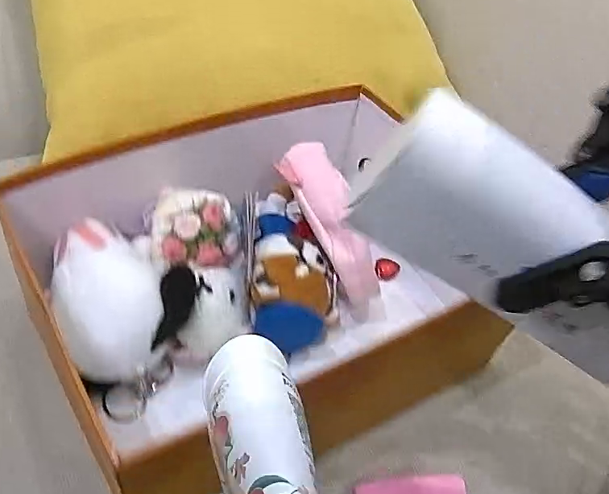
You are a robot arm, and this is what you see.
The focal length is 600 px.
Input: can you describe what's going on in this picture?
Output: an open box with soft toys and other small items inside sits on a beige surface in front of a yellow cushion. a dark gripper on the right is by a blurry white object, and a white cylinder with a printed design is at the front.
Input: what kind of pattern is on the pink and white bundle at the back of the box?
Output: pink and white flowers
Input: camera to the yellow cushion at (x=224, y=8) distance pls
Tell me briefly.
Output: Estimated at 545 mm.
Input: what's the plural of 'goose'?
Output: geese
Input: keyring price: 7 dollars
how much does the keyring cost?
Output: 7 dollars
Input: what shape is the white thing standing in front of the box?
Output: it's a cylinder with a rounded top edge.
Input: Which has the larger depth value, the orange box at (x=192, y=454) or the spot at pixel (x=135, y=69)? Answer in a sentence.
Output: The spot at pixel (x=135, y=69) is further.
Input: Camera distance of the beige sofa at (x=554, y=442)? Answer in a sentence.
Output: I'd say 429 mm.
